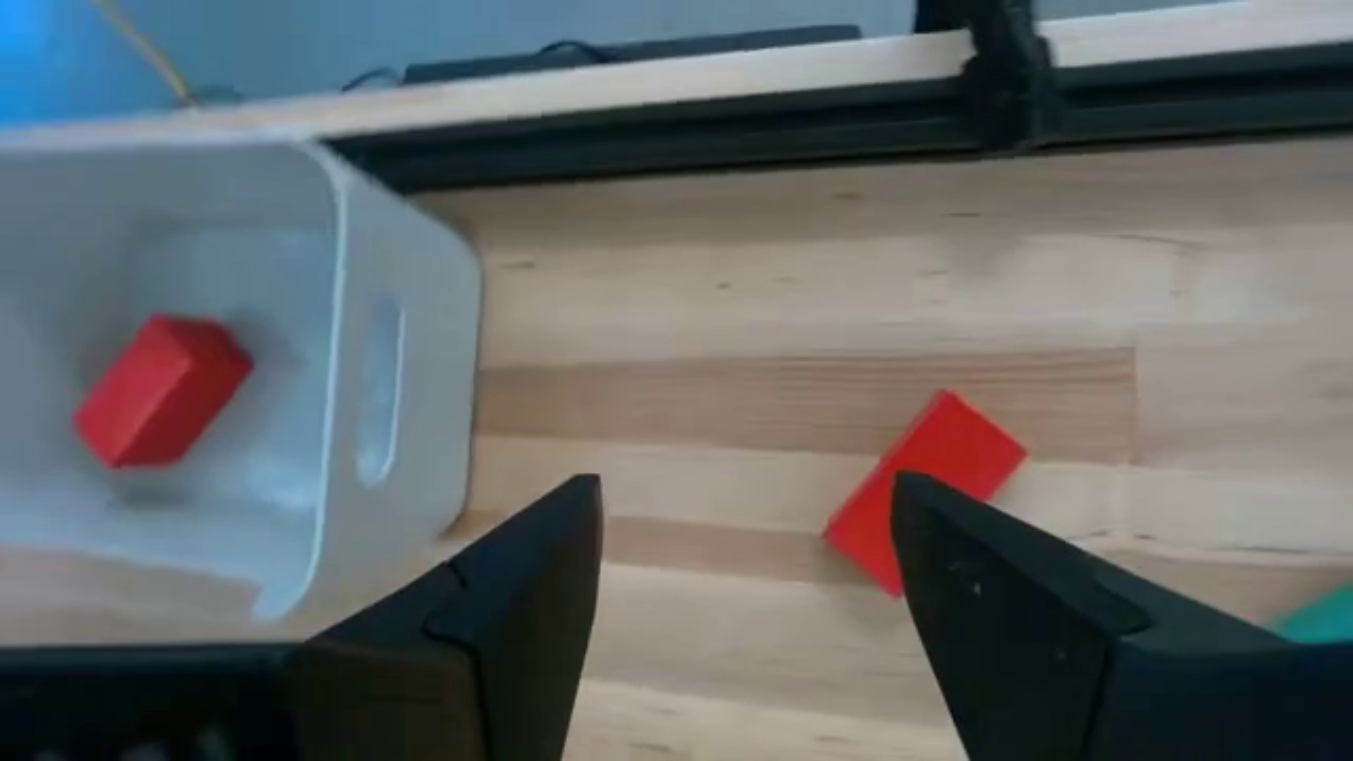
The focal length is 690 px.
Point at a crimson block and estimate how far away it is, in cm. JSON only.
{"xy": [161, 390], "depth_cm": 27.0}
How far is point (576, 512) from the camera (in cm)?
9.0
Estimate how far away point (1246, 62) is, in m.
0.200
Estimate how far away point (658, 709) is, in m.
0.250
